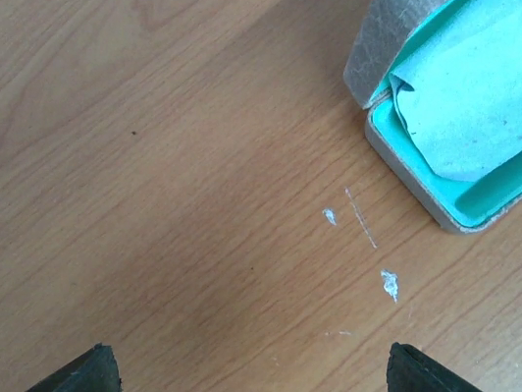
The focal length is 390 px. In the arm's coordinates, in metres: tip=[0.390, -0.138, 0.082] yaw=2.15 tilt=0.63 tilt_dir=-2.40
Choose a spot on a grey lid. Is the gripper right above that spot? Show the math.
Grey lid: at (396, 15)
Going straight down, the gripper lands at: (271, 343)
Error right in the picture ~ 0.040 m
Error up in the picture ~ 0.090 m
Picture right, in the arm's axes = (cos(yaw), sin(yaw)) = (cos(2.15), sin(2.15)) = (-0.547, 0.837)
Picture up, in the arm's axes = (-sin(yaw), cos(yaw)) = (-0.837, -0.547)
Move = error right * picture right + error up * picture up = 0.040 * (-0.547, 0.837) + 0.090 * (-0.837, -0.547) = (-0.097, -0.016) m
Goal = tip + move = (0.390, -0.138) + (-0.097, -0.016) = (0.293, -0.154) m
Length of the move = sqrt((-0.097)**2 + (-0.016)**2) = 0.098 m
Lined up (within 0.02 m)? 0.098 >= 0.02, so no
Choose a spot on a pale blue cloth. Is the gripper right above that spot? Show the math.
Pale blue cloth: at (479, 91)
Going straight down, the gripper lands at: (271, 343)
Error right in the picture ~ 0.091 m
Error up in the picture ~ 0.105 m
Picture right, in the arm's axes = (cos(yaw), sin(yaw)) = (cos(2.15), sin(2.15)) = (-0.547, 0.837)
Picture up, in the arm's axes = (-sin(yaw), cos(yaw)) = (-0.837, -0.547)
Move = error right * picture right + error up * picture up = 0.091 * (-0.547, 0.837) + 0.105 * (-0.837, -0.547) = (-0.138, 0.019) m
Goal = tip + move = (0.390, -0.138) + (-0.138, 0.019) = (0.252, -0.119) m
Length of the move = sqrt((-0.138)**2 + 0.019**2) = 0.139 m
Lined up (within 0.02 m)? 0.139 >= 0.02, so no
